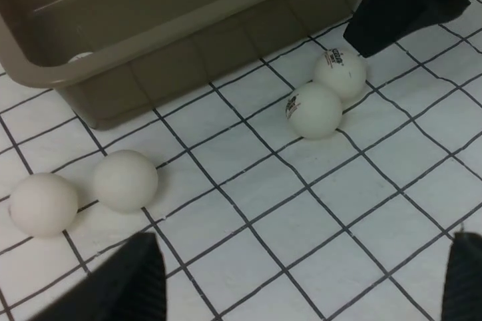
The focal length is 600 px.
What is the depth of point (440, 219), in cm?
38.4
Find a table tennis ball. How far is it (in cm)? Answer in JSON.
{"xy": [44, 198], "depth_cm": 36.4}
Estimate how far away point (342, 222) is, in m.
0.38
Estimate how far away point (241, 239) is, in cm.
37.7
